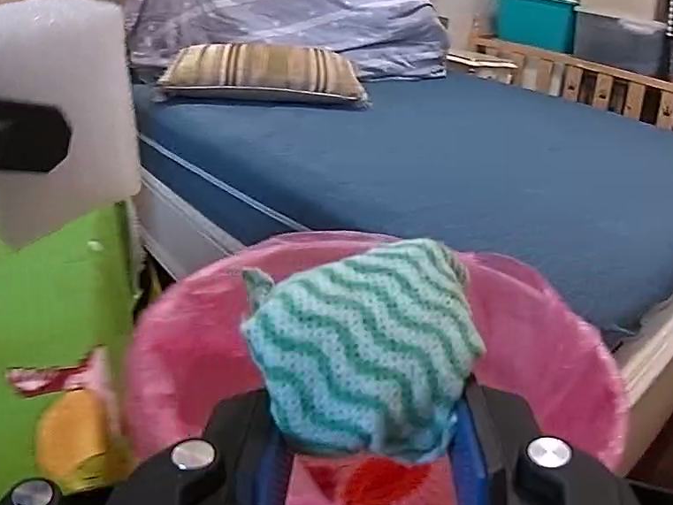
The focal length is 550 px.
[request] Which vertical direction in the frame gets the foam block @ (68, 65) over to the bunched wavy cloth @ (366, 345)?
[reply] Down.
[request] The bunched wavy cloth @ (366, 345) stays where it is. Does the foam block @ (68, 65) need to be moved left or right to reach it?
[reply] Right.
[request] Is it left or right that the pink bag @ (561, 345) needs to move in order to be horizontally centred in the image?
[reply] Left.
[request] With the gripper fingers opening to 4 inches, is the bunched wavy cloth @ (366, 345) too wide to fit between them? Reply YES or NO.
[reply] NO.
[request] Does moving the foam block @ (68, 65) to where the pink bag @ (561, 345) is mean moving it farther from the camera or closer to the camera?
[reply] Farther.
[request] Destination is the bunched wavy cloth @ (366, 345). Moving the pink bag @ (561, 345) there: closer to the camera or farther from the camera?
[reply] Closer.
